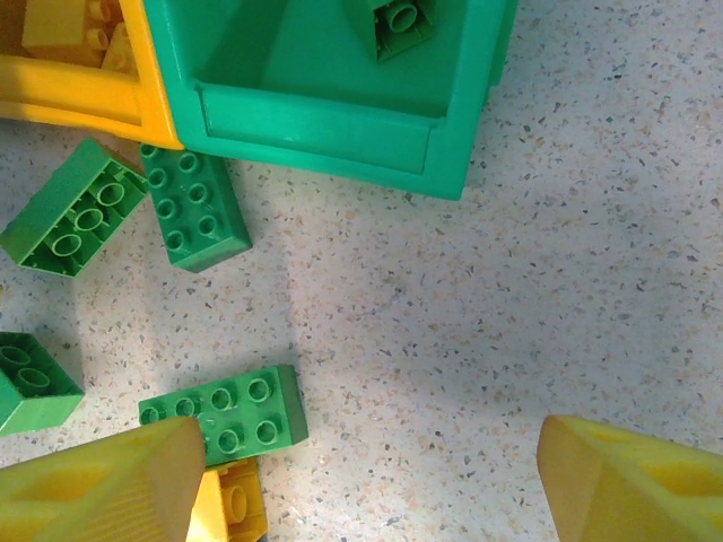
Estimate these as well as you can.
the green brick located at 38,394 separation from fingertips: 18 cm.
the green lego located at 250,414 left or right of hand: Left.
fingertip approach offset of the green lego located at 250,414: 6 cm.
